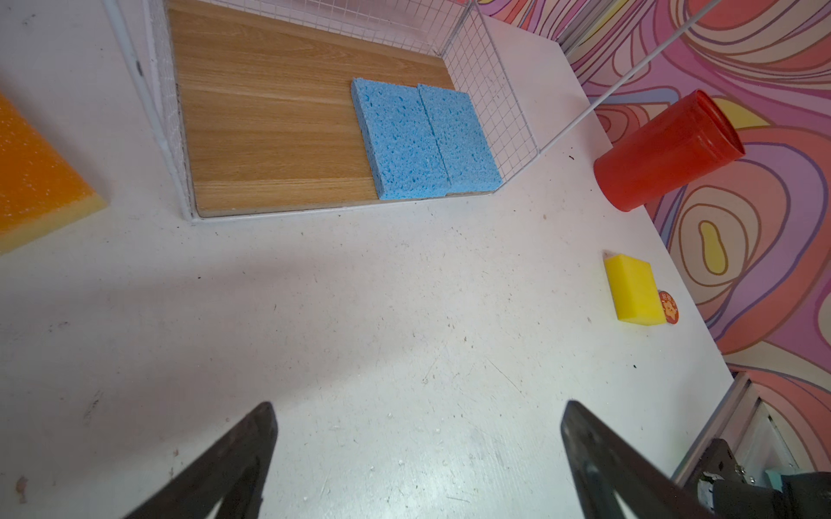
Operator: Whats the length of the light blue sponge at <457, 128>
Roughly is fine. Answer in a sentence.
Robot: In the real world, the longest dimension of the light blue sponge at <457, 128> is about 12 cm.
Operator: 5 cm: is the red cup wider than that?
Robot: yes
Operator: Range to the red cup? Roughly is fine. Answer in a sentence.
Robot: The red cup sits 40 cm from the camera.
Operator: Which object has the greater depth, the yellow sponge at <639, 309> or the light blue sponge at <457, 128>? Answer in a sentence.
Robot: Out of the yellow sponge at <639, 309> and the light blue sponge at <457, 128>, the one further from the camera is the yellow sponge.
